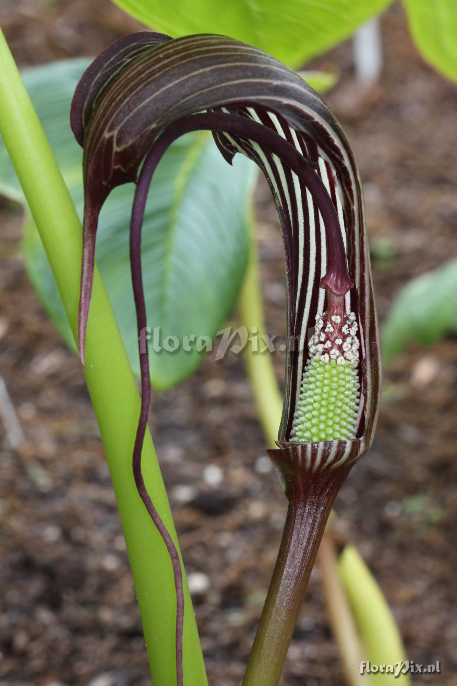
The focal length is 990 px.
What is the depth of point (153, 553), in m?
0.281
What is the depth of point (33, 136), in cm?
27.1
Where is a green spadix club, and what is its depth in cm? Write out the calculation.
Location: (328, 382)
Edge pixels: (319, 441), (339, 315)
Apparent size = sqrt((339 - 319)^2 + (441 - 315)^2) = 128 px
True size ≈ 3.7 cm
Distance from the camera = focal length * true size / apparent size = 990 * 3.7 / 128 = 28.6 cm
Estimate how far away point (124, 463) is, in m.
0.280
